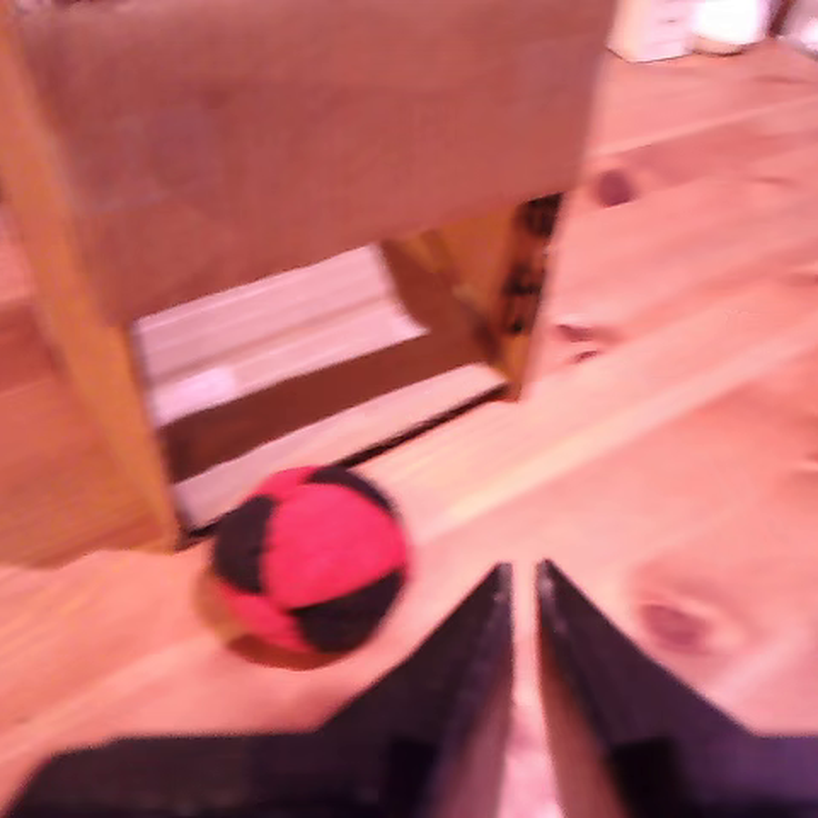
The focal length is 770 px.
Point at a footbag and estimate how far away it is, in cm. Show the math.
Position in the image: (309, 559)
Edges: (252, 493), (373, 633)
Size in pixels = √((373 − 252)² + (633 − 493)²) = 185 px
Physical size ≈ 5.5 cm
Distance = focal length × physical size / size in pixels = 770 × 5.5 / 185 = 22.9 cm
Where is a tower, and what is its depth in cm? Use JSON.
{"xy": [285, 138], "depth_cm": 17.6}
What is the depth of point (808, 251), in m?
0.440
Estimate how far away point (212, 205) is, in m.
0.176
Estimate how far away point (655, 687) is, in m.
0.086
